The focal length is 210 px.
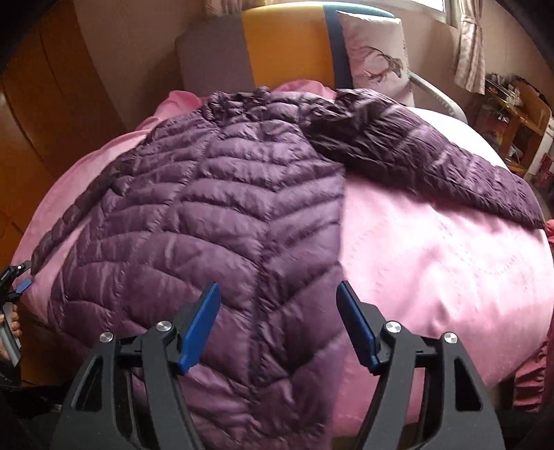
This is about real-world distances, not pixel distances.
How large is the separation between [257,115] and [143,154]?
271 mm

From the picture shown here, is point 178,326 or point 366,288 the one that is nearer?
point 178,326

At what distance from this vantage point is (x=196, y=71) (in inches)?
31.68

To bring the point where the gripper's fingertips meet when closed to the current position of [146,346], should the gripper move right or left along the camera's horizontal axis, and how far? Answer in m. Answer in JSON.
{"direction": "left", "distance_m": 0.049}

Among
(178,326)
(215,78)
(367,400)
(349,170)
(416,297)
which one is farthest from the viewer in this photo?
(215,78)

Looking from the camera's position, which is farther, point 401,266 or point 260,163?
point 260,163

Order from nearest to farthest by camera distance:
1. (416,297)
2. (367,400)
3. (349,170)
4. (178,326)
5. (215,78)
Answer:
(178,326) < (367,400) < (416,297) < (349,170) < (215,78)

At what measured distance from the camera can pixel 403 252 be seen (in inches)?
7.89

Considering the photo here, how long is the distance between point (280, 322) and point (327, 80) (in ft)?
3.445

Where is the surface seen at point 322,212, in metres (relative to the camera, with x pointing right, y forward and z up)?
(0.052, 0.234, 0.021)

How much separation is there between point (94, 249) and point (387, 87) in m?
1.100

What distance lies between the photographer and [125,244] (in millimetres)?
243

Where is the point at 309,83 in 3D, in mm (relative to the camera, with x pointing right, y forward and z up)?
(146, 776, 653)

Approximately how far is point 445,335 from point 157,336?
118 mm

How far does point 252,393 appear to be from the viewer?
142 millimetres

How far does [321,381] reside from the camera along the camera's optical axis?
0.128 meters

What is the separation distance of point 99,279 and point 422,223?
428mm

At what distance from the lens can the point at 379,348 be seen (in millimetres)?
64

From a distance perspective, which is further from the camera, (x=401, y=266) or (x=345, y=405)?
(x=401, y=266)

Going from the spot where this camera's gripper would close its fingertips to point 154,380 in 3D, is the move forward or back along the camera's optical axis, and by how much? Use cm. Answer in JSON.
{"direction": "back", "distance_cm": 8.3}

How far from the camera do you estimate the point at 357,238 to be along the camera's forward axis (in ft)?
0.734

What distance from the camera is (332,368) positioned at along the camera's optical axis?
0.131 metres

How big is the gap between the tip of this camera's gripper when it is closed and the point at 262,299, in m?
0.067

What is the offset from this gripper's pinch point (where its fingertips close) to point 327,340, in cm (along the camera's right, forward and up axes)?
(3.8, 1.5, -4.7)

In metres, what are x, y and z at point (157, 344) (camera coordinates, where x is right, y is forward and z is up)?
(-0.044, 0.063, -0.042)

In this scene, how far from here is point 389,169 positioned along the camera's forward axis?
260 millimetres

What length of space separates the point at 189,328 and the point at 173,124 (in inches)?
20.67
